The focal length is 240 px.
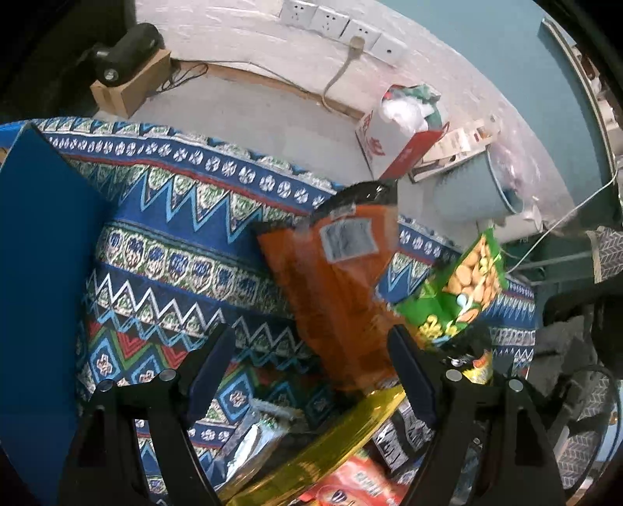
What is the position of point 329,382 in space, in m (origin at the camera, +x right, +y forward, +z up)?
(0.017, 0.187, -0.103)

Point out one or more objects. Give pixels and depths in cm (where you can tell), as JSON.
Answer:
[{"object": "yellow packet", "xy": [343, 436], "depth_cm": 14.8}, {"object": "green packet", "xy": [463, 284], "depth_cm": 16.1}, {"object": "grey bin", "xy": [471, 191], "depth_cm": 58.3}, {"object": "red-white carton", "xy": [389, 140], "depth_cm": 49.3}, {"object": "orange packet", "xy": [335, 280]}, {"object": "blue board", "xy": [43, 253]}]

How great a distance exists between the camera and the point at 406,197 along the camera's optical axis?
0.703 metres

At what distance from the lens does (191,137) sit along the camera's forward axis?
0.149m

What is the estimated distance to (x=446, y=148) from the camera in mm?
573

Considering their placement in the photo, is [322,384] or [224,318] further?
[322,384]

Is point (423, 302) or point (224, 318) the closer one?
point (224, 318)

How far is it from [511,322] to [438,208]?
56.2 centimetres

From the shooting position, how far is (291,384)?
0.574ft

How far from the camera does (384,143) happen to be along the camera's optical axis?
1.686 feet

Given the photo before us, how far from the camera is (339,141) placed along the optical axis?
0.656 metres

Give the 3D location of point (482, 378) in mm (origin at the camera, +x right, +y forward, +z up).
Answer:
(178, 177, -120)

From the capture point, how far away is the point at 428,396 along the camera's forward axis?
0.063 m

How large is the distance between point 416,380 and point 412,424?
0.539ft

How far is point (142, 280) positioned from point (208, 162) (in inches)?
3.78

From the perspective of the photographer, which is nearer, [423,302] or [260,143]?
[423,302]

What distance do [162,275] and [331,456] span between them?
18.1 centimetres

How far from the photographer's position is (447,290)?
17.1 centimetres
